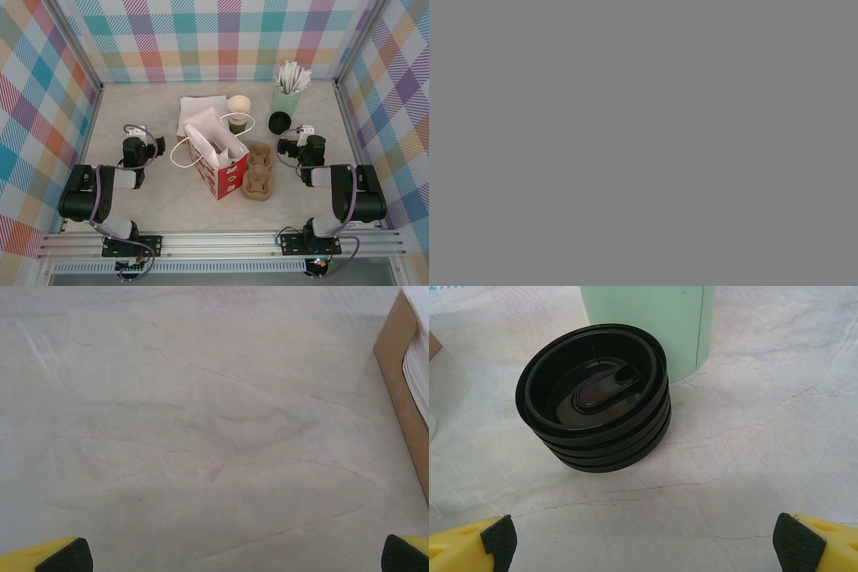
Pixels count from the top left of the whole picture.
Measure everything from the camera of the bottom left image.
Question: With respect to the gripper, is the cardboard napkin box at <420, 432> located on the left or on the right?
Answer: Right

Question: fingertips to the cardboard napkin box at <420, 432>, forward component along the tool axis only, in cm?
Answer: Approx. 10.2 cm

